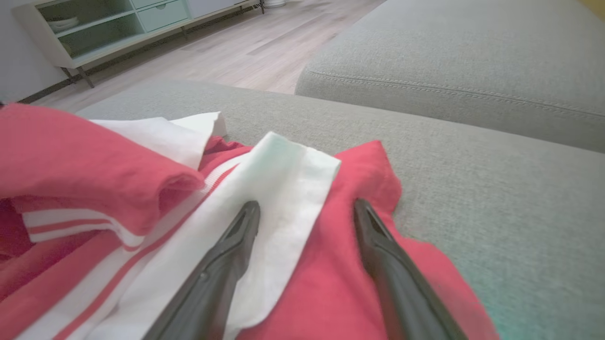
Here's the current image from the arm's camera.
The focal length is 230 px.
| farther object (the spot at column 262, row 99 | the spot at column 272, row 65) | spot at column 272, row 65 |
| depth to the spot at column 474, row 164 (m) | 0.152 |
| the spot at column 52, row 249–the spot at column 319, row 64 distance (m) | 0.426 |
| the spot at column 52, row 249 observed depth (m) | 0.100 |
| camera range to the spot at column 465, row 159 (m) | 0.157 |
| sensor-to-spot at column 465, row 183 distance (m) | 0.138 |
